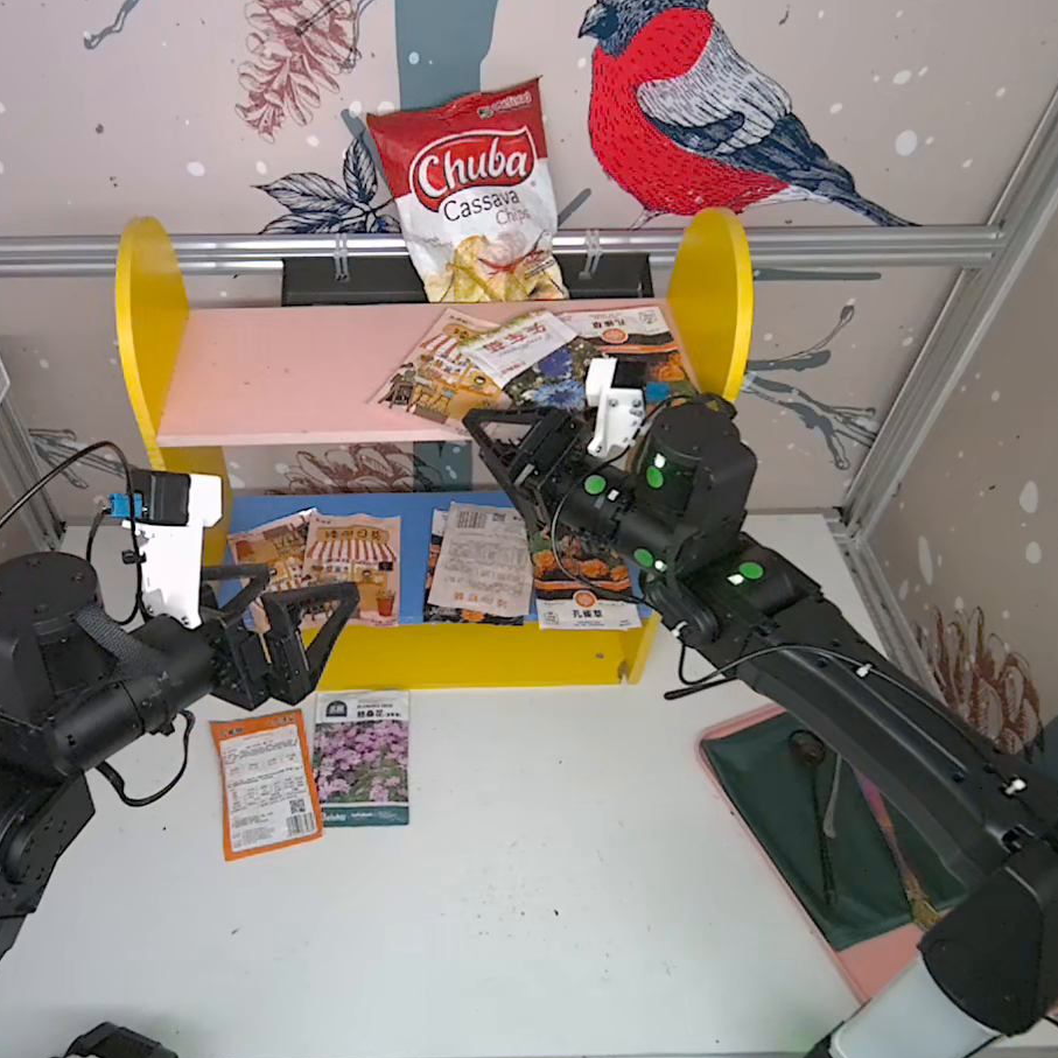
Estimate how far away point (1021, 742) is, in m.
0.960
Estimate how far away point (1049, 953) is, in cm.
43.5
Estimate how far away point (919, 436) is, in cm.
113.8
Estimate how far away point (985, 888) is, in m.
0.436
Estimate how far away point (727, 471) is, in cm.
53.2
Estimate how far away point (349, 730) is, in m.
1.002
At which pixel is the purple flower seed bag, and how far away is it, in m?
(359, 740), 0.995 m
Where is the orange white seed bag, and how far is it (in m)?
(268, 803), 0.953 m
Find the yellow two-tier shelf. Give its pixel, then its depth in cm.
(323, 483), 124.5 cm
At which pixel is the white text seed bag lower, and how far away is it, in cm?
(482, 568), 97.8 cm
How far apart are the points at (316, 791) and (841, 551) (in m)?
0.818
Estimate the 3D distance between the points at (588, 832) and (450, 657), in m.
0.242
